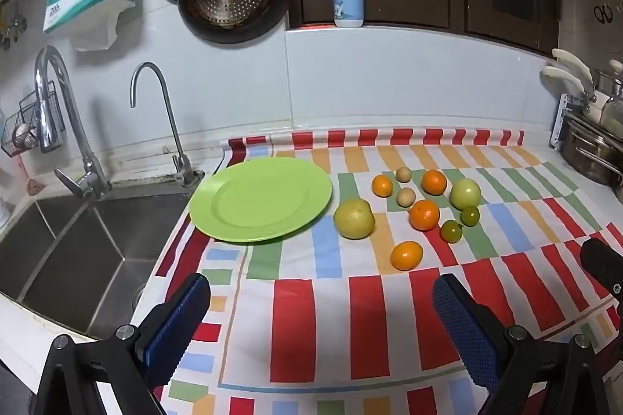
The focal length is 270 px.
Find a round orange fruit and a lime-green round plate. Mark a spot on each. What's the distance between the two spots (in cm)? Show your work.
Round orange fruit: at (425, 212), depth ≈ 32.5 cm
Lime-green round plate: at (262, 198), depth ≈ 41.6 cm
Difference across the image ≈ 22.5 cm
Depth difference = 41.6 − 32.5 = 9.1 cm
Straight-line distance = √(difference across the image² + depth difference²) = √(22.5² + 9.1²) = 24.3 cm
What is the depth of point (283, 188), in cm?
43.5
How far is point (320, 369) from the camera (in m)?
0.20
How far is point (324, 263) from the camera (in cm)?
30.5
